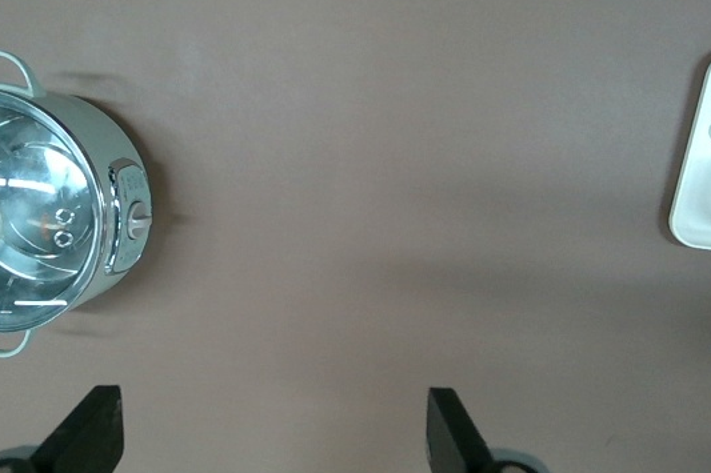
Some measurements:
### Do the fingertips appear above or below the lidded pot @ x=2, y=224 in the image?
below

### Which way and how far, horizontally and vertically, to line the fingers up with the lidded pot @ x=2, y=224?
27.4 cm left and 3.1 cm up

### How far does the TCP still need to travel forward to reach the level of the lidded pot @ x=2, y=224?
approximately 31.6 cm

